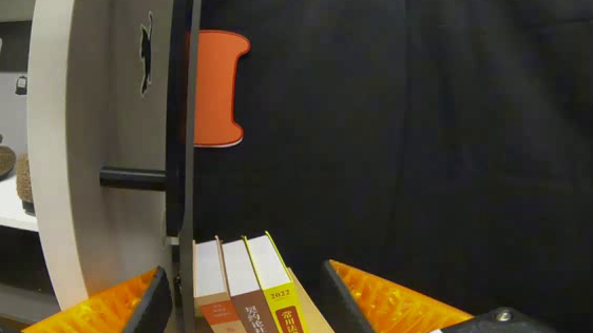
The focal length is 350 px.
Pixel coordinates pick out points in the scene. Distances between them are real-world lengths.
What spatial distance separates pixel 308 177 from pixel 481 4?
700 millimetres

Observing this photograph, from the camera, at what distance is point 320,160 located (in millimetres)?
831

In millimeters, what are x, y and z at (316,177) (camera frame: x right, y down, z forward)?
(49, 32, 837)

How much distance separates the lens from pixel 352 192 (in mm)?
881

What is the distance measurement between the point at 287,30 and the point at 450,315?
776 millimetres

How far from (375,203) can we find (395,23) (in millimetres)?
569

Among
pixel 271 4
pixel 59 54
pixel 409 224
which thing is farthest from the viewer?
pixel 409 224

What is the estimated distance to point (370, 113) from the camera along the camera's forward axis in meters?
0.854

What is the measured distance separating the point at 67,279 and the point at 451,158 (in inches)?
34.58

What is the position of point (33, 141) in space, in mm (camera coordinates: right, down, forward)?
(-76, -5, 76)

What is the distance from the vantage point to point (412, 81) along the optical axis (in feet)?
2.936

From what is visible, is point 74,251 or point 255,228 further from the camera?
point 255,228

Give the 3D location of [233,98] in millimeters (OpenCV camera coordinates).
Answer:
(-141, -173, 735)

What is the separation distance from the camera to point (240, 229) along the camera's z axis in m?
0.807

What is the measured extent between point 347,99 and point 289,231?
1.320ft

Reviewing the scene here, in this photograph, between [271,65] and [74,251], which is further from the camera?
[271,65]

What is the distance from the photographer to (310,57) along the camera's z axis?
2.544ft

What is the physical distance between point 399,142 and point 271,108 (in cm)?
37.8

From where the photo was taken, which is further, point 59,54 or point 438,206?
point 438,206

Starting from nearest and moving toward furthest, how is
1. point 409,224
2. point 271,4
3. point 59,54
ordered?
point 59,54 < point 271,4 < point 409,224

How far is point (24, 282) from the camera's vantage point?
1.383 ft

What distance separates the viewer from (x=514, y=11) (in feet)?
2.082

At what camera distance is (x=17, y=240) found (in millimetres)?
534
